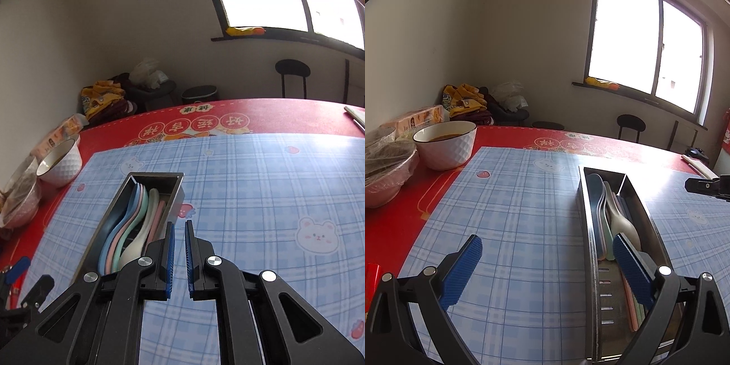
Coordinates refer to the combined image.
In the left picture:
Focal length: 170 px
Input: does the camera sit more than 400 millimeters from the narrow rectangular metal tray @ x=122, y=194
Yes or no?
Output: No
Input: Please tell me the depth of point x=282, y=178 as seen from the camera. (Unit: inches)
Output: Approximately 9.3 inches
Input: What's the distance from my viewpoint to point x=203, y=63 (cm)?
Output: Approximately 94.9 centimeters
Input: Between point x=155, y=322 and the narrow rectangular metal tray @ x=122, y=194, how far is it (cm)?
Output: Approximately 18.2 centimeters
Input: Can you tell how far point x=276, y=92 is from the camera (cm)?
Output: Approximately 96.4 centimeters
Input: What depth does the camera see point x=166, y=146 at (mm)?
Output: Approximately 372 millimeters
